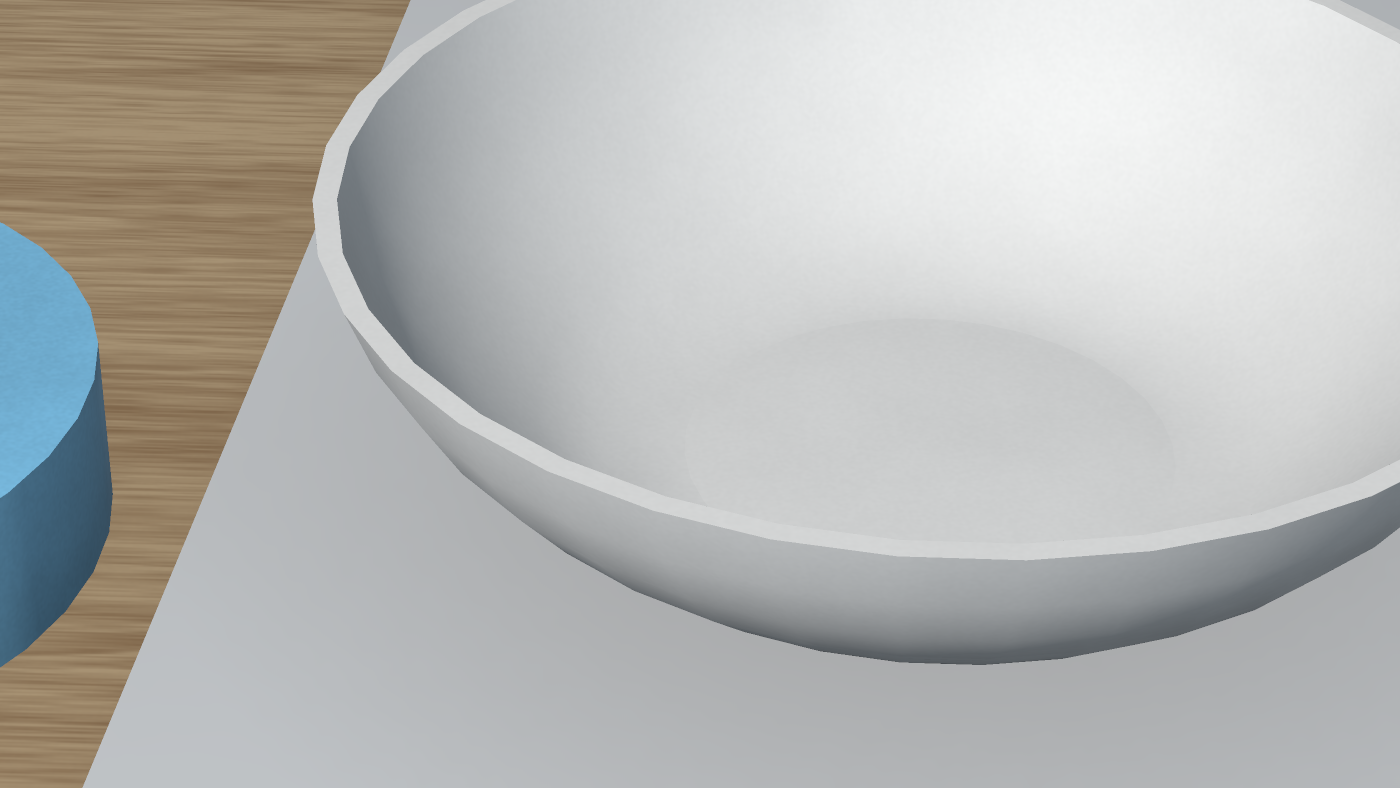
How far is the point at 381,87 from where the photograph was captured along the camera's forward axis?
45.5 cm

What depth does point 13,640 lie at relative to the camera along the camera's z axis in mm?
438

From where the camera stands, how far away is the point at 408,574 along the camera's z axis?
438 millimetres

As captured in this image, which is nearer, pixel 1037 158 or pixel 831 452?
pixel 831 452

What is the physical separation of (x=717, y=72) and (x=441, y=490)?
3.12 inches

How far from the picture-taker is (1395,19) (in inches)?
22.37

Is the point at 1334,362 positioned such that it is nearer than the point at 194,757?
No

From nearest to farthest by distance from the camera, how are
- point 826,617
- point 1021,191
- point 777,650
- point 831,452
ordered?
point 826,617 → point 777,650 → point 831,452 → point 1021,191

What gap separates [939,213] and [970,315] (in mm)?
19

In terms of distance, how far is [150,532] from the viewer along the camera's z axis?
46.2 centimetres

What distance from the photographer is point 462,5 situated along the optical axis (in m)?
0.568

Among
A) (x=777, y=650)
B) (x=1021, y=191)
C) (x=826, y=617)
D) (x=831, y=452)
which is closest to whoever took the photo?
(x=826, y=617)

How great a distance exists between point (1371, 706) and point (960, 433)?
2.73 inches

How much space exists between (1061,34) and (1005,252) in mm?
33

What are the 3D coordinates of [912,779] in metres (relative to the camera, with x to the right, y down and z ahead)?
(0.025, 0.045, 0.406)

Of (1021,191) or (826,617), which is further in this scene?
(1021,191)

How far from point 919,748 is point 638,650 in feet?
0.124

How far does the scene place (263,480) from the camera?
0.455 metres

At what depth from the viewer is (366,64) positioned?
57.2 centimetres

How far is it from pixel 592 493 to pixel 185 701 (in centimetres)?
6.6

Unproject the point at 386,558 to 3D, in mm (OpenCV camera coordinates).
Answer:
(-39, 21, 441)

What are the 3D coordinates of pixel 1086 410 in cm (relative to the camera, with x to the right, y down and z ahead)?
(5.1, 0.2, 46.4)

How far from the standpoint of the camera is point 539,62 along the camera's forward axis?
0.480 meters
